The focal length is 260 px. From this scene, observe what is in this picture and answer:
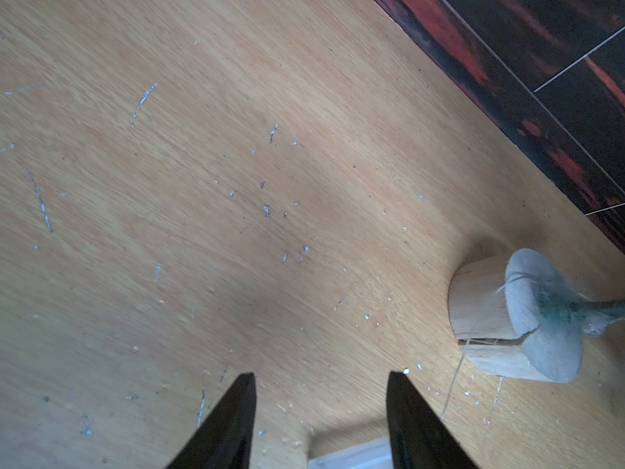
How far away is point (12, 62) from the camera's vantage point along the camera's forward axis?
152 millimetres

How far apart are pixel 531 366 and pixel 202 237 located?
23.7 centimetres

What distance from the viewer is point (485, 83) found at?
0.356 meters

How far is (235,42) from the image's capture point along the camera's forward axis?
8.70 inches

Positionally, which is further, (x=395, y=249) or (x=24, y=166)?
(x=395, y=249)

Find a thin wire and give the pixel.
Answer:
(457, 374)

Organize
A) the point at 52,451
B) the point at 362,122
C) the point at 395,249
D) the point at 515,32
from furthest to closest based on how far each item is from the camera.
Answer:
the point at 515,32, the point at 362,122, the point at 395,249, the point at 52,451

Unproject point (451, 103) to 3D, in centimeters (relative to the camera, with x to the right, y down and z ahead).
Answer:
(17.7, -15.6, 33.3)

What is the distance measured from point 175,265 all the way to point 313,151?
5.20 inches

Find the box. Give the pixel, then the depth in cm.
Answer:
(355,454), 15.9 cm

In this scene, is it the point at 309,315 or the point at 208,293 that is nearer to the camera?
the point at 208,293

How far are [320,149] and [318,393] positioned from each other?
17.1 centimetres

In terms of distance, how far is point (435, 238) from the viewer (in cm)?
24.7

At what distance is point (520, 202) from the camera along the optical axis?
32.9cm

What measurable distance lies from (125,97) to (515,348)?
30.6 centimetres

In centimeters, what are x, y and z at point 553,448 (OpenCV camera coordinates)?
(21.7, 18.1, 23.0)

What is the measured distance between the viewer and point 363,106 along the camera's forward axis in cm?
26.2

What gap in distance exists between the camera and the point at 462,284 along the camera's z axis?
22.8cm

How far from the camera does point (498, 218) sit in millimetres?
299
